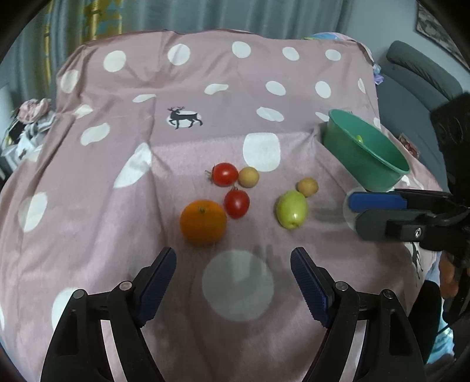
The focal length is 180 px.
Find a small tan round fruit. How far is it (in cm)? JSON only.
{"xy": [248, 177], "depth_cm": 21.8}
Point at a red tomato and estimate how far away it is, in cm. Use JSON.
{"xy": [236, 203], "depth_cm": 18.7}
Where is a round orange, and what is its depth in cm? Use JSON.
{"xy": [203, 222], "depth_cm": 15.3}
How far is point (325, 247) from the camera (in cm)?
18.7
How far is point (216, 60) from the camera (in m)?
0.42
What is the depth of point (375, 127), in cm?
30.9
